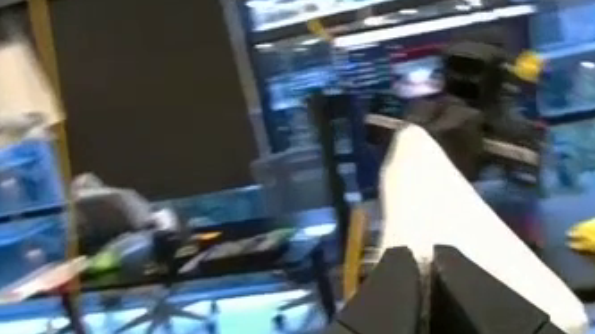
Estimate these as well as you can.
The distance from the camera to the surface at (x=36, y=54) comes out to 3.45 m.
A string stretched from the surface at (x=347, y=333) to the surface at (x=270, y=313) would measure 3.82 m.
The 3D distance between the surface at (x=74, y=281) and the surface at (x=578, y=211) comes to 2.20 m.
Between the surface at (x=578, y=211) and the surface at (x=177, y=229), the one closer to the camera is the surface at (x=578, y=211).
The additional distance from the camera to the surface at (x=138, y=320), beyond the surface at (x=74, y=281), is 1.02 m.
By my estimate, the surface at (x=270, y=313) is 3.77 m from the camera.
The surface at (x=347, y=333) is at a depth of 0.07 m.
